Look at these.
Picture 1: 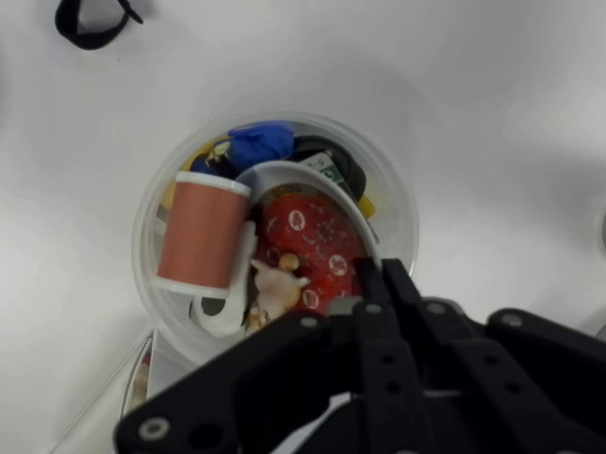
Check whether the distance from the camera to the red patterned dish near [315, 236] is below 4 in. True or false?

false

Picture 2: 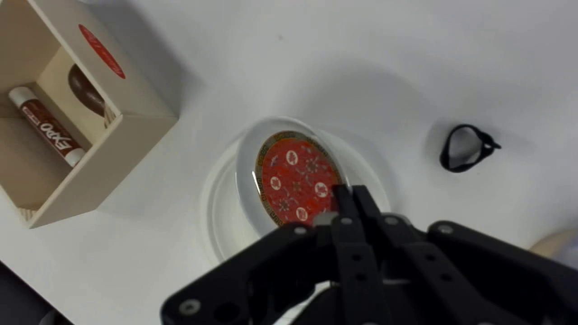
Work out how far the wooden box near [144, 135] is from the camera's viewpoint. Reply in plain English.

Estimated at 10.2 in.

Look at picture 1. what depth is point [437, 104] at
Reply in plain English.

Approximately 10.4 in.

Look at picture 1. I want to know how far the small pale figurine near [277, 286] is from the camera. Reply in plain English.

Roughly 7.1 in.

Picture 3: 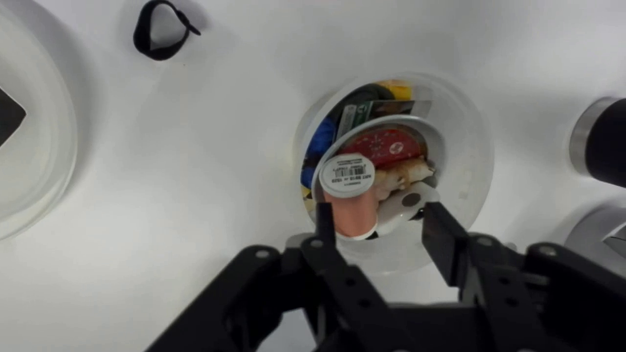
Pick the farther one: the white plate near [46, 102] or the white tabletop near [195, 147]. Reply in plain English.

the white tabletop

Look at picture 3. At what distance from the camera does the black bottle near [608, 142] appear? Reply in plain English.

Roughly 11.3 in.

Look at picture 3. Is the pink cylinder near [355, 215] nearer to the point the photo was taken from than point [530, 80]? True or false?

true

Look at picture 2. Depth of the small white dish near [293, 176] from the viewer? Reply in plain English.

8.3 in from the camera.

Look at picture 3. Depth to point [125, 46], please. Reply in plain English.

Estimated at 8.0 in.

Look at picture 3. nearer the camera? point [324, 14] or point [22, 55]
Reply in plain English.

Point [22, 55] is nearer the lens.

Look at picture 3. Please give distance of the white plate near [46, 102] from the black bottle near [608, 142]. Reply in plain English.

My estimate is 15.3 in.

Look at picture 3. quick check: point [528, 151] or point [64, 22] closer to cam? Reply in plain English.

That's point [64, 22].

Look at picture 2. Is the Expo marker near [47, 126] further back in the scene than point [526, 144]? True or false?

true

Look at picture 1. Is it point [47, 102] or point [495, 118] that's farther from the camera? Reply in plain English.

Point [495, 118] is more distant.

